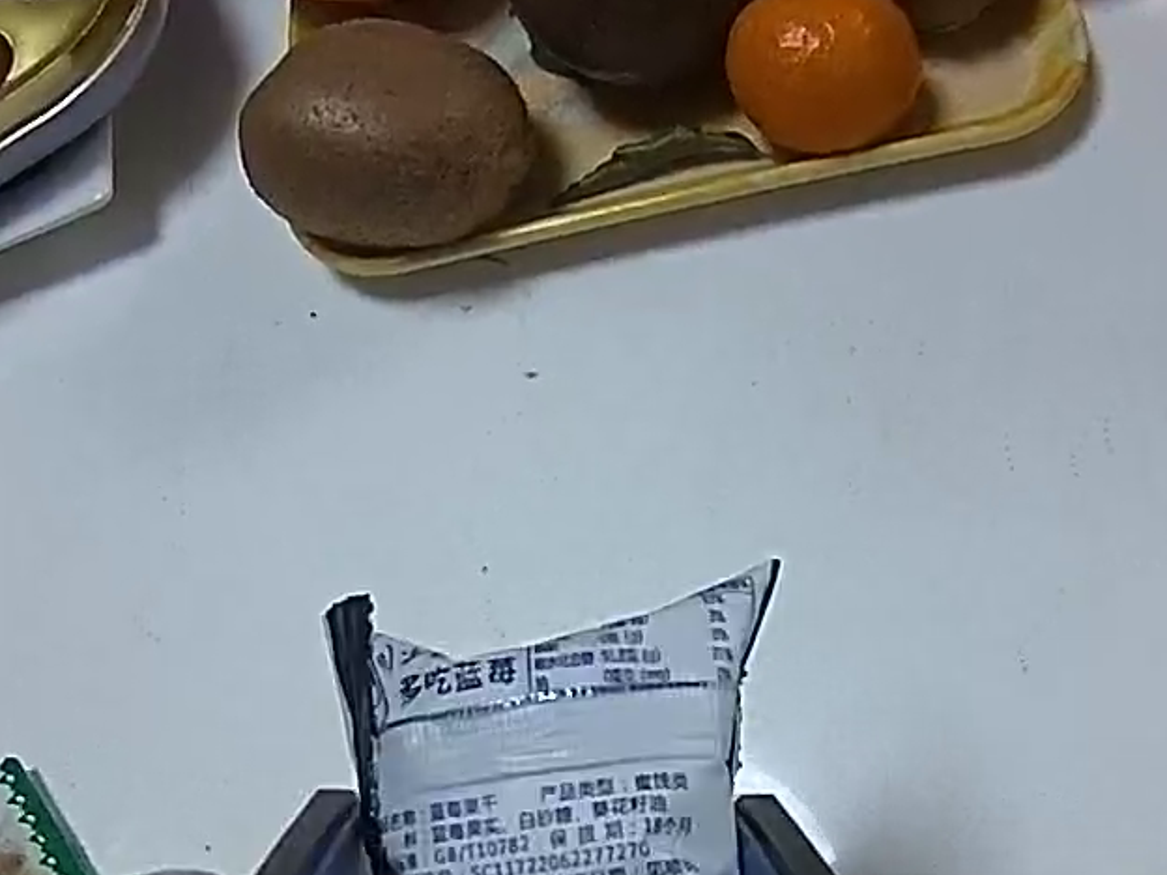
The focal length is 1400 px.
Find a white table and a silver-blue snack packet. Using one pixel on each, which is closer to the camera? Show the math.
White table: pixel (896, 457), depth ~ 27.0 cm
Silver-blue snack packet: pixel (560, 741), depth ~ 13.1 cm
Depths: 13.1 < 27.0
Answer: silver-blue snack packet
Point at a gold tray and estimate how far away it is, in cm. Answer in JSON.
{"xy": [73, 83], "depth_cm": 31.1}
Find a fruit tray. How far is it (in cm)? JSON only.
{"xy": [1055, 83], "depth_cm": 27.8}
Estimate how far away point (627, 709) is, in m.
0.132
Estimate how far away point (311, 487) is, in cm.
30.3
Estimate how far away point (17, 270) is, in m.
0.357
